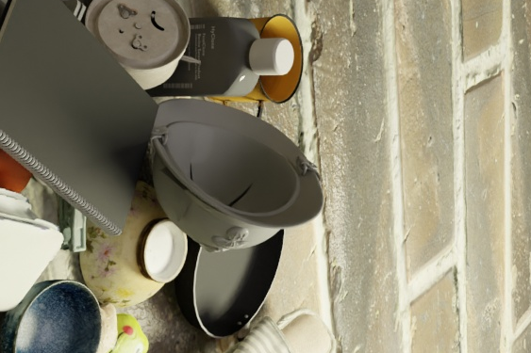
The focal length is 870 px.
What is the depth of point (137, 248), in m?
0.919
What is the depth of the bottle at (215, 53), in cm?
90.9
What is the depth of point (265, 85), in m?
0.972
